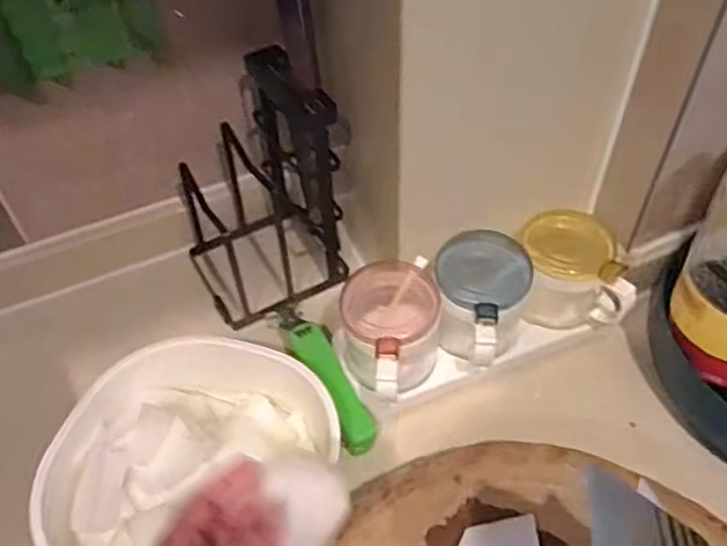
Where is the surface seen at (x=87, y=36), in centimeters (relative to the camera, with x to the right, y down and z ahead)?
(-22.8, -19.5, 55.0)

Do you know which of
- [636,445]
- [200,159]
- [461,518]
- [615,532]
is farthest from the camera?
[200,159]

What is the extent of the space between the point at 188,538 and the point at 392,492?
0.523 feet

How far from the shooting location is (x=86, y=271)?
69.9cm

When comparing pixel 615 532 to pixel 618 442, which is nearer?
pixel 615 532

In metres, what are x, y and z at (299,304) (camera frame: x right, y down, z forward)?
(-0.065, 0.033, 0.679)

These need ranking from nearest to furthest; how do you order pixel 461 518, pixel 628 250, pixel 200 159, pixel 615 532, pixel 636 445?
1. pixel 615 532
2. pixel 461 518
3. pixel 636 445
4. pixel 628 250
5. pixel 200 159

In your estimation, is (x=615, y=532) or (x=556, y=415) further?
(x=556, y=415)

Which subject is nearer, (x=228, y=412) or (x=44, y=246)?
(x=228, y=412)

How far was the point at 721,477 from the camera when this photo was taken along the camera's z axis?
553 millimetres

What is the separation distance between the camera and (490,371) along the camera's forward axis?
603 millimetres

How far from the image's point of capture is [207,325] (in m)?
0.751

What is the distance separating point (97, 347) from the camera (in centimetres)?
71.2

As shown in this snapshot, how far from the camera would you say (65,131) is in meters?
0.628

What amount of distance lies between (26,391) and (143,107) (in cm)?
31.2

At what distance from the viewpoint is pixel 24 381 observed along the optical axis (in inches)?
26.64

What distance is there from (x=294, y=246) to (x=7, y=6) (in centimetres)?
34.9

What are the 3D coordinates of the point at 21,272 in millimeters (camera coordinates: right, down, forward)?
(-346, -1, 672)

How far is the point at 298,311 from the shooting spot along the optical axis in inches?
26.59

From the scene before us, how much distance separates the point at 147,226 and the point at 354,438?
1.065 feet

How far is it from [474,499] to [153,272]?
1.435ft

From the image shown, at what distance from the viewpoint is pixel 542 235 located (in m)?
0.616

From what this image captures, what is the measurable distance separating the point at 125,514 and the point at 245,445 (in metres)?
0.101
